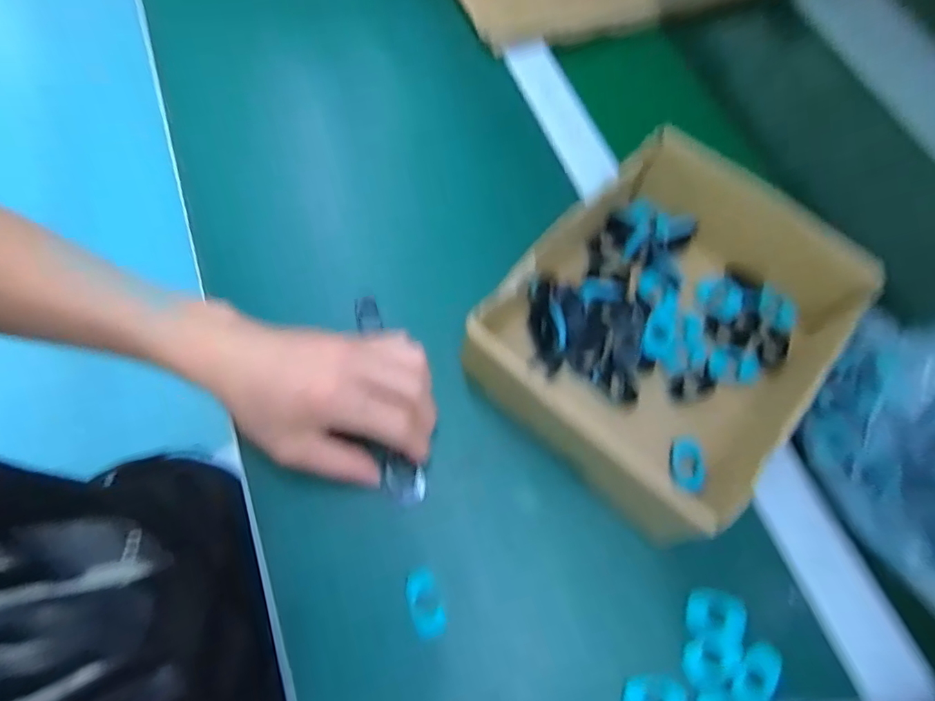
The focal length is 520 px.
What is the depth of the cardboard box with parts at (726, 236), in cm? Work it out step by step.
Endpoints: (798, 203), (570, 463)
Actual size ≈ 22.6 cm
Apparent size = √((798 - 570)² + (463 - 203)²) = 346 px
Depth = focal length × actual size / apparent size = 520 × 22.6 / 346 = 34.0 cm
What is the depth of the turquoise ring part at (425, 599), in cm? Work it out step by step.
Endpoints: (417, 568), (433, 637)
Actual size ≈ 4.0 cm
Apparent size = √((433 - 417)² + (637 - 568)²) = 71 px
Depth = focal length × actual size / apparent size = 520 × 4.0 / 71 = 29.3 cm
